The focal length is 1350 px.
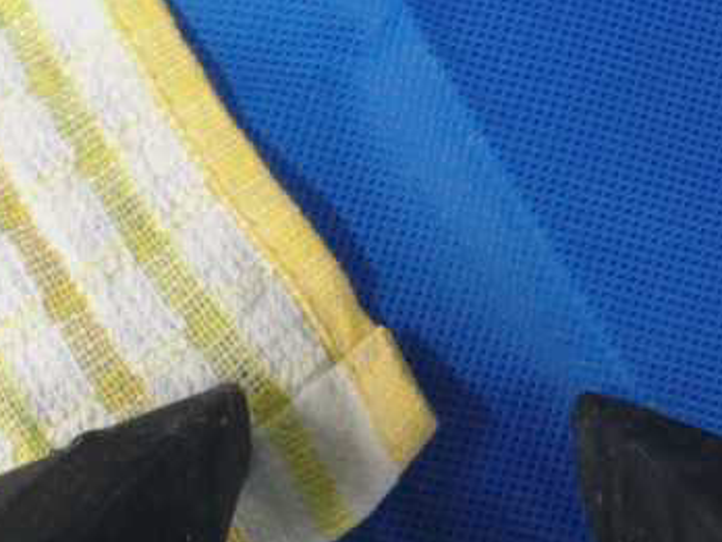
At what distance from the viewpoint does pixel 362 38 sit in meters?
0.188

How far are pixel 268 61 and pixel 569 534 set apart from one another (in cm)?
7.6

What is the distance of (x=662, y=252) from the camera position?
17.7cm

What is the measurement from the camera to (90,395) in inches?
6.50

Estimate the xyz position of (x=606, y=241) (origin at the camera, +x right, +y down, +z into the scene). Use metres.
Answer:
(0.032, -0.004, 0.178)

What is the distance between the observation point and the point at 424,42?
0.613 ft

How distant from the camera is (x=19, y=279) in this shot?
0.169m

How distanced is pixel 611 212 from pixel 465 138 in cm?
2.2

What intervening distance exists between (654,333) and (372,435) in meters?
0.040

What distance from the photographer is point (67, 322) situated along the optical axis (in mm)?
167

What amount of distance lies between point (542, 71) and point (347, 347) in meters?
0.049

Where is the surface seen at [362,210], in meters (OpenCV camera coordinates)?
(0.000, -0.008, 0.182)

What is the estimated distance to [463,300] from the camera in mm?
177

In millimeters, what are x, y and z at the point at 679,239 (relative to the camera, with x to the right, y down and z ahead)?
(42, -4, 177)

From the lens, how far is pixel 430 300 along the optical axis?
0.178 meters

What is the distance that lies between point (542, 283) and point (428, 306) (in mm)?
15

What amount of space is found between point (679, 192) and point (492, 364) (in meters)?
0.034

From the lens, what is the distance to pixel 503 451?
172mm
